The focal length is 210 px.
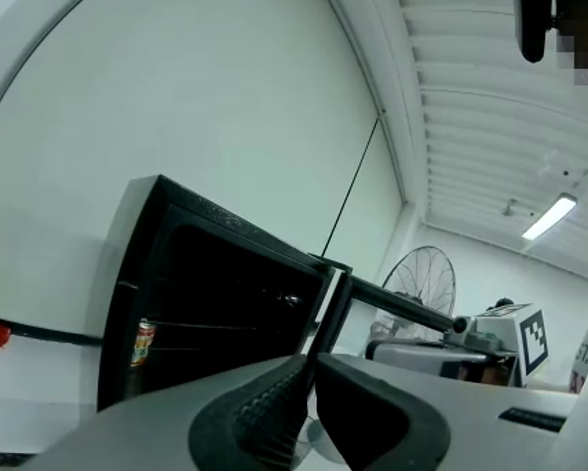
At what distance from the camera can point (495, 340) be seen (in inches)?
4.86

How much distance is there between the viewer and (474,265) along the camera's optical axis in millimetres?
2610

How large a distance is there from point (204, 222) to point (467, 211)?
3.612 metres

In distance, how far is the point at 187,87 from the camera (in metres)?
0.596

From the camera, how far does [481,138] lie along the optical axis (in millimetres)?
1507

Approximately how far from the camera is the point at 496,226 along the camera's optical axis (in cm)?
238.9

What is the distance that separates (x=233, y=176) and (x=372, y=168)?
4.484ft

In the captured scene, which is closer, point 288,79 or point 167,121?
point 167,121

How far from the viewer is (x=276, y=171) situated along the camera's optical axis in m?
0.981

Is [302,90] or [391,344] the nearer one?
[391,344]

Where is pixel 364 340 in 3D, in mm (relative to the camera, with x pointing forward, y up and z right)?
(390, -222, 147)

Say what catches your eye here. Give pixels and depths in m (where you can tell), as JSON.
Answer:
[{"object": "can", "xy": [142, 342], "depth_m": 0.346}, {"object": "fan", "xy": [419, 284]}, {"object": "open black fridge", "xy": [215, 305]}, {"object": "fridge door", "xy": [331, 313], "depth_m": 0.378}]

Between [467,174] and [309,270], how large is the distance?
275.8 centimetres

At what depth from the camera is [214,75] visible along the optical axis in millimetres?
643

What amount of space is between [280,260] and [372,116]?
1.747 m

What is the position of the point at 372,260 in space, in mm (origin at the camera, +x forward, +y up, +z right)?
(2327, -294, 924)

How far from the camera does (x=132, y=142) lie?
0.533 meters

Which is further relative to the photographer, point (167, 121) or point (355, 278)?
point (167, 121)
